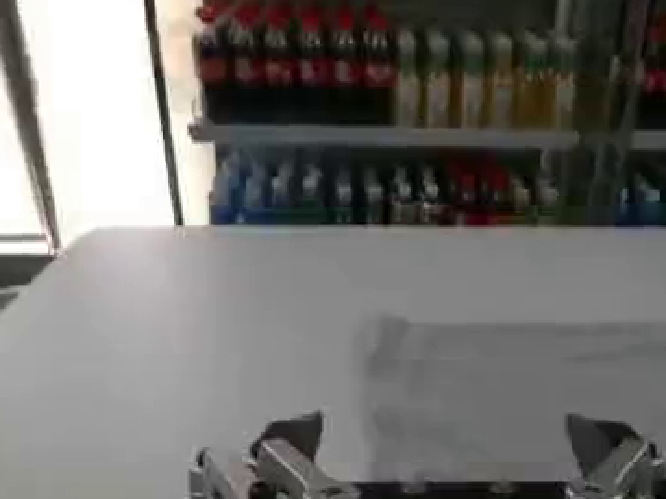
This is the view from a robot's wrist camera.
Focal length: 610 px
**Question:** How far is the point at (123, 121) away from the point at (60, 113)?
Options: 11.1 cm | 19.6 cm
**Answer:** 19.6 cm

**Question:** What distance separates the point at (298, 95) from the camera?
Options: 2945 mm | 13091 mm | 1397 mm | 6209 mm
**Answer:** 1397 mm

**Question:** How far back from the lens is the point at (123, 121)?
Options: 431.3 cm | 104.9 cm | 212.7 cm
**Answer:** 212.7 cm

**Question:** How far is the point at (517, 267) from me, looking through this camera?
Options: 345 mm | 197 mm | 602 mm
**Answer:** 602 mm

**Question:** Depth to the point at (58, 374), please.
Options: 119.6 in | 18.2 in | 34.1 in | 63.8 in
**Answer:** 18.2 in

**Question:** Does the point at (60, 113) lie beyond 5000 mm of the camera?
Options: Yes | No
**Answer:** No

